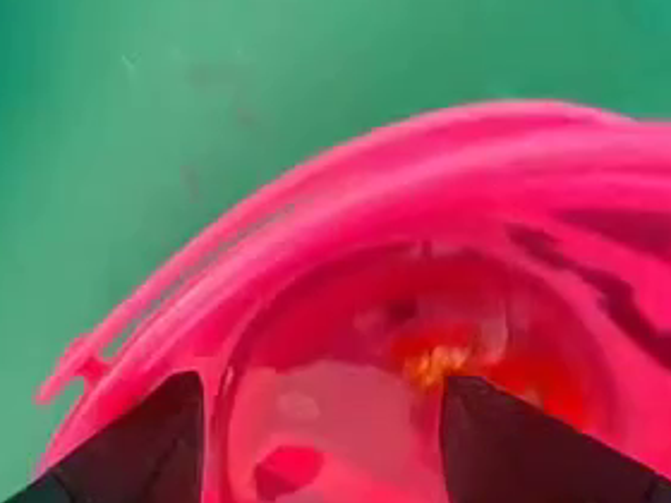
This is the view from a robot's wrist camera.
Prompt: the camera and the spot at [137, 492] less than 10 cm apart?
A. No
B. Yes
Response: B. Yes

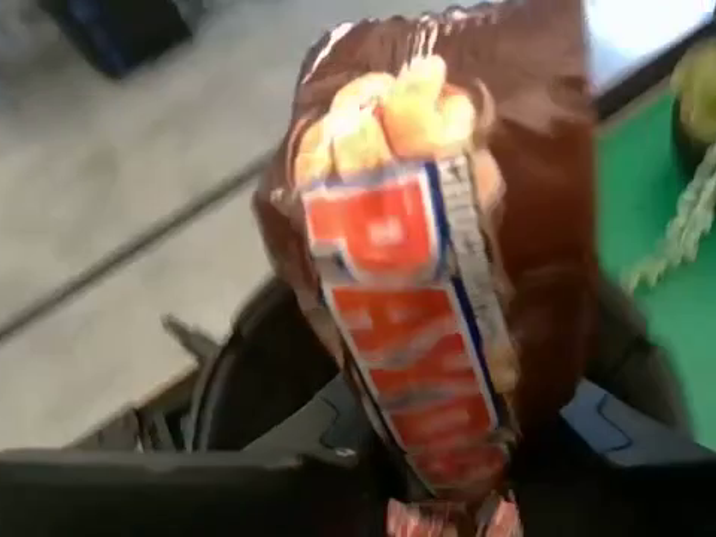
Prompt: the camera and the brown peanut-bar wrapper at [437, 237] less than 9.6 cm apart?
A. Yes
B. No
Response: A. Yes

